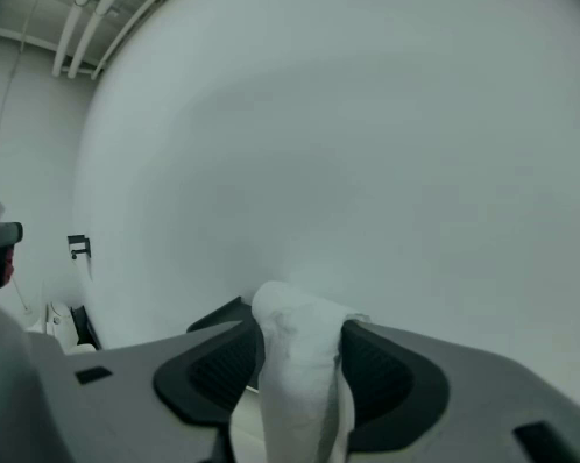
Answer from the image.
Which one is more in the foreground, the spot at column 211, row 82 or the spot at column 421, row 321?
The spot at column 421, row 321
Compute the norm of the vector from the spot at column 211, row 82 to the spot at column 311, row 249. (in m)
0.307 metres
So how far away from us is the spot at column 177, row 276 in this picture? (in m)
0.260 metres
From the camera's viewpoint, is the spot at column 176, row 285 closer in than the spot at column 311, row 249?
No
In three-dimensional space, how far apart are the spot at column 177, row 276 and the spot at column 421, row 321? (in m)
0.340 metres
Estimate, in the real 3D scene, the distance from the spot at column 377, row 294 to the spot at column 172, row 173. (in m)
0.337 metres
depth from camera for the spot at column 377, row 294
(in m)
0.153 metres
